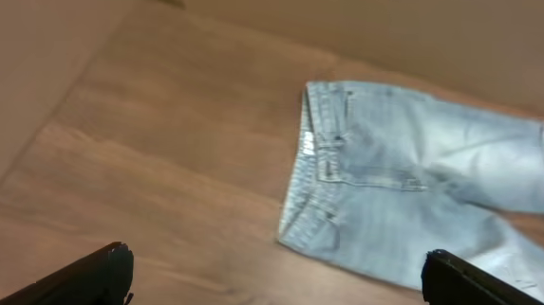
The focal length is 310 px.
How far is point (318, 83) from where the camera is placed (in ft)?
2.111

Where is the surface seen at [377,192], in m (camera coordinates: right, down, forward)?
(0.198, 0.076, 0.573)

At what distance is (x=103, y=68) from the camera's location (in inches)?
26.47

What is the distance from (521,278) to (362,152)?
13.55 inches

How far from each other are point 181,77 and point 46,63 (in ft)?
0.794

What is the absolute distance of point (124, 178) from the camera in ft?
1.885

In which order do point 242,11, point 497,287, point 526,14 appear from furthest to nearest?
1. point 242,11
2. point 526,14
3. point 497,287

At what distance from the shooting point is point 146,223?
0.543 metres

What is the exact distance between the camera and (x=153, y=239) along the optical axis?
532 mm

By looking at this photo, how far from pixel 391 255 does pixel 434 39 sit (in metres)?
0.419

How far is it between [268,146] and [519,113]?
55.7 centimetres

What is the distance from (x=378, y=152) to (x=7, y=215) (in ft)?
2.235

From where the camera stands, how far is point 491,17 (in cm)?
51.5

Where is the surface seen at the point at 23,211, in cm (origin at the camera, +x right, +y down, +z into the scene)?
(-43.5, 10.4, 54.7)

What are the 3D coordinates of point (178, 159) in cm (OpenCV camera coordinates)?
(-17.8, 1.4, 59.1)

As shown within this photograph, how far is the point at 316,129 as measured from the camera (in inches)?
23.95

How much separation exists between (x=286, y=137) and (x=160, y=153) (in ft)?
0.799

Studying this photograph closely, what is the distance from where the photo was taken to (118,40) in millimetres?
705

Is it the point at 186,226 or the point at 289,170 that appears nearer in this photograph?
the point at 186,226

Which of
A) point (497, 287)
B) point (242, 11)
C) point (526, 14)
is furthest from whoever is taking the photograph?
point (242, 11)

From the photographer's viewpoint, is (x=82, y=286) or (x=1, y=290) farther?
(x=1, y=290)

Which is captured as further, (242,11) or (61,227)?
(242,11)

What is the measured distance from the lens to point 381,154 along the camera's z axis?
23.68 inches
